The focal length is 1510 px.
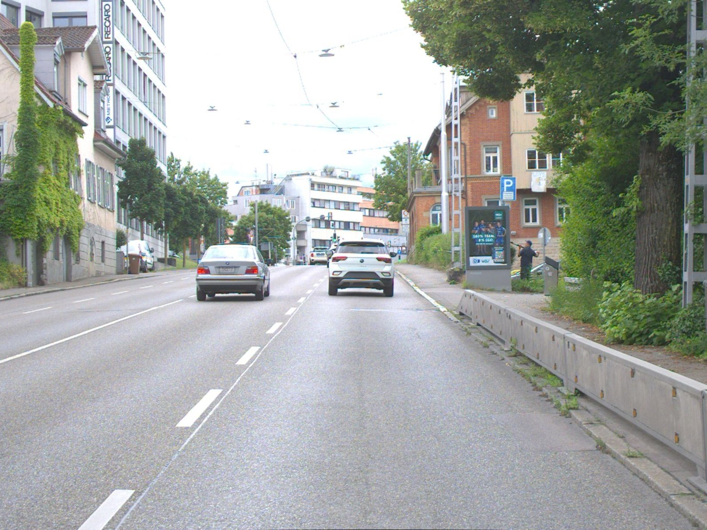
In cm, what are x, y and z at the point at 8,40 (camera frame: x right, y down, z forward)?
(-1338, -863, 5879)

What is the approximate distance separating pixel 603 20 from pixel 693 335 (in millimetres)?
7019

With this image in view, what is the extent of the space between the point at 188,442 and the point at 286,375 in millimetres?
5581

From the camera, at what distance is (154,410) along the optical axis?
521 inches

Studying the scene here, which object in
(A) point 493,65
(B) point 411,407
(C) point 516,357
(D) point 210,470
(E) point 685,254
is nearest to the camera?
(D) point 210,470

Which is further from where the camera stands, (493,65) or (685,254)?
(493,65)

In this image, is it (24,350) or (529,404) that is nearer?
(529,404)

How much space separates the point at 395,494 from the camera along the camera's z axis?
29.7 ft

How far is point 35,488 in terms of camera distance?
9.29 m

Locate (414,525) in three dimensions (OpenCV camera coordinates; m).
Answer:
(0.32, 1.38, 8.07)

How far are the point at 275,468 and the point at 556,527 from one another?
256 centimetres

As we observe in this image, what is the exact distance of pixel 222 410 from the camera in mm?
13308

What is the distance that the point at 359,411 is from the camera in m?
13.5

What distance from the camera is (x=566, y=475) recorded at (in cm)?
993

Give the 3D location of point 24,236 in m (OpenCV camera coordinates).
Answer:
(-11.67, -1.02, 53.88)

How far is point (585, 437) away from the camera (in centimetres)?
1180

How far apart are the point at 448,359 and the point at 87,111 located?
4802 centimetres

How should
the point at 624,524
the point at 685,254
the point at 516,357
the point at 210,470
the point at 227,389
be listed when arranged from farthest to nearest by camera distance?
the point at 685,254, the point at 516,357, the point at 227,389, the point at 210,470, the point at 624,524

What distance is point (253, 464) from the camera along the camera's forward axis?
33.8 ft

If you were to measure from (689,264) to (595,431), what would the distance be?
357 inches

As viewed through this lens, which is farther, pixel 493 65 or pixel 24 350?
pixel 493 65

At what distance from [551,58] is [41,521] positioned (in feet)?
49.0

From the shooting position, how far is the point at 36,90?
5878 centimetres
